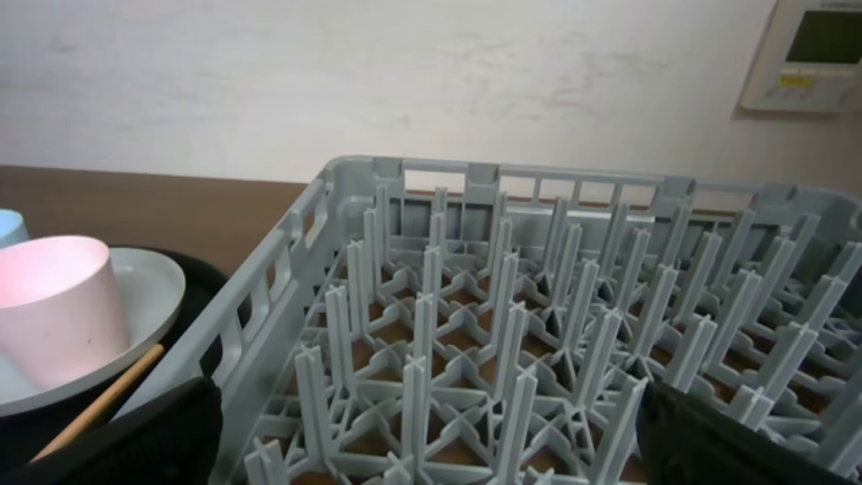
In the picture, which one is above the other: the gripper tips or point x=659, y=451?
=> The gripper tips
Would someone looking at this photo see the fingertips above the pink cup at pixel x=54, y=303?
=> No
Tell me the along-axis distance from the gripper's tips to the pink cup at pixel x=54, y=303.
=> 14.8 centimeters
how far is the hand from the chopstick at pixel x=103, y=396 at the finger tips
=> 28.9 centimeters
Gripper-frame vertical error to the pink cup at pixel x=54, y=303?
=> Down: 7.2 centimeters
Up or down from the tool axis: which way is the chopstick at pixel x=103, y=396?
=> Down
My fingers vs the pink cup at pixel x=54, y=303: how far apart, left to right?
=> Left: 22.6 centimeters
